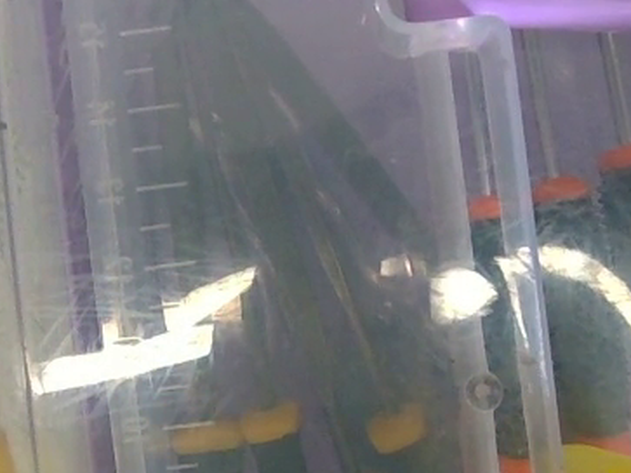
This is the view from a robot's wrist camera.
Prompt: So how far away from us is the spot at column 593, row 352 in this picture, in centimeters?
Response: Roughly 10.1 cm.

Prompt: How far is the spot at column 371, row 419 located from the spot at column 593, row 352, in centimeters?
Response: roughly 3.4 cm

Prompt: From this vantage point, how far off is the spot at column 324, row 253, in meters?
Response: Estimated at 0.103 m.

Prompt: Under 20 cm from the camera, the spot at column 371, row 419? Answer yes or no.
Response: yes

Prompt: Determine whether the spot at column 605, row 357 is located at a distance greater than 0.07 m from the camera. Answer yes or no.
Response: yes

